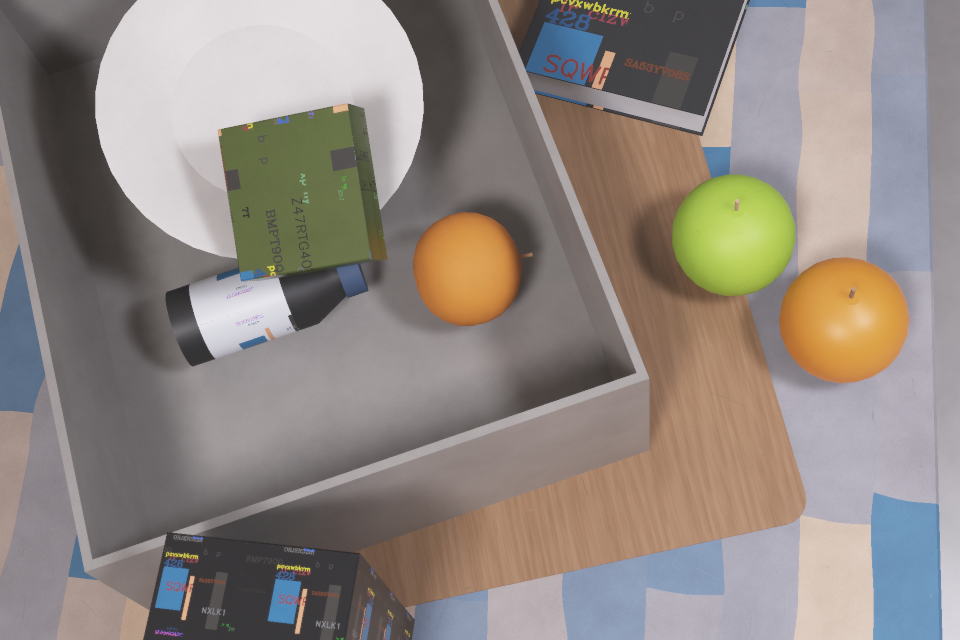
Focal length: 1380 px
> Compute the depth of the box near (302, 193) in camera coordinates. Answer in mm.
750
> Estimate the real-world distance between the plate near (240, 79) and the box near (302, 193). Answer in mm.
112
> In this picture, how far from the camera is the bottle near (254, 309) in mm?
819
